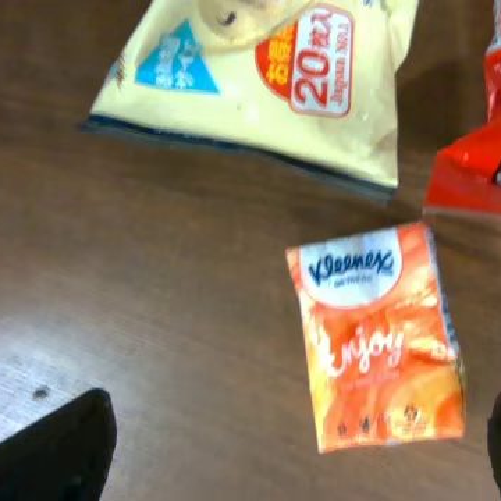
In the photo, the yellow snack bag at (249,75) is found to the left of the gripper.
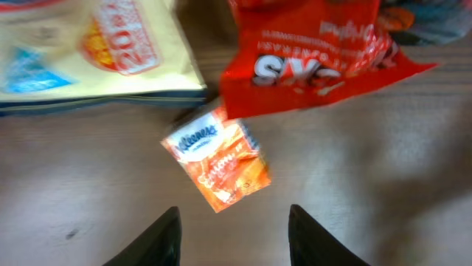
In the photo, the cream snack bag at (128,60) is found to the left of the gripper.
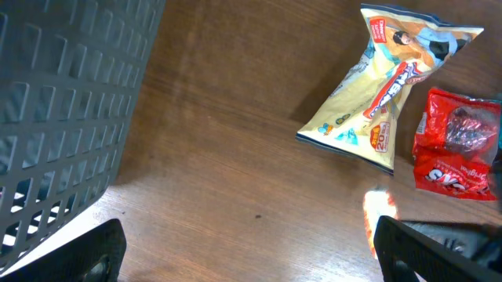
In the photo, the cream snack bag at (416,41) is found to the right of the gripper.
